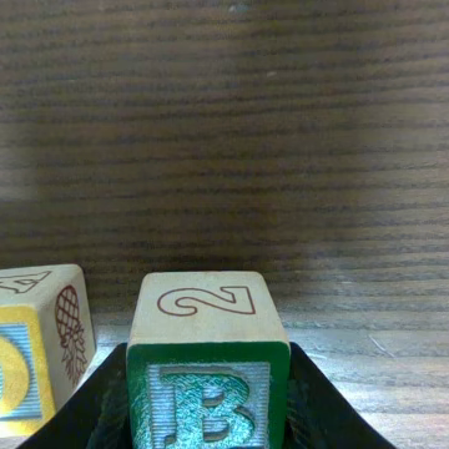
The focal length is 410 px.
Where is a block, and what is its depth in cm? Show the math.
Pixel: (210, 351)
Opposite edges: (127, 360), (288, 360)
Apparent size = 288 − 127 = 161 px
Physical size ≈ 2.9 cm
Depth = focal length × physical size ÷ apparent size = 410 × 2.9 ÷ 161 = 7.4 cm
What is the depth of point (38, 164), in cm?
10.6
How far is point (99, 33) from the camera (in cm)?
10.0
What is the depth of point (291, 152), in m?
0.104
